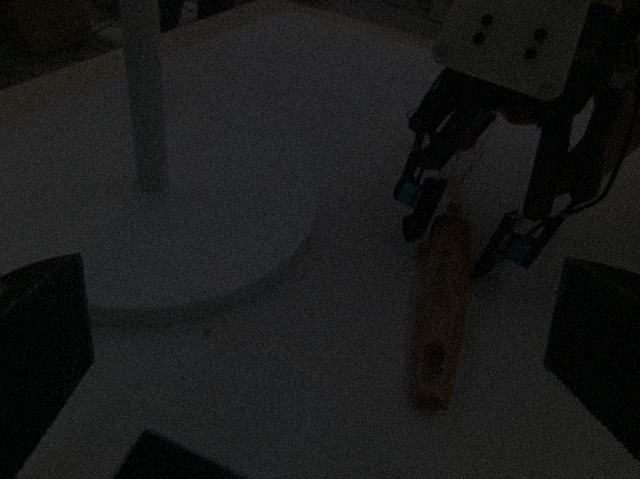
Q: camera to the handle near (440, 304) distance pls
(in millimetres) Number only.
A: 240
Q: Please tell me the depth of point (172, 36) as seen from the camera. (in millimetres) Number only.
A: 525
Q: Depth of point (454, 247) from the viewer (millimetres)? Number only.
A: 270
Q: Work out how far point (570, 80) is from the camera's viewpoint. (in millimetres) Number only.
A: 227
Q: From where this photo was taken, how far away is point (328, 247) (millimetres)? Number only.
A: 289
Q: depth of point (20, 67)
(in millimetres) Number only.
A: 1808
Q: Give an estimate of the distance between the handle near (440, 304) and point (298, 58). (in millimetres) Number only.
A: 371
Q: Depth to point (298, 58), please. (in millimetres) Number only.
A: 521
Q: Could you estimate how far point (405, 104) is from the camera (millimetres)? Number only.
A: 466
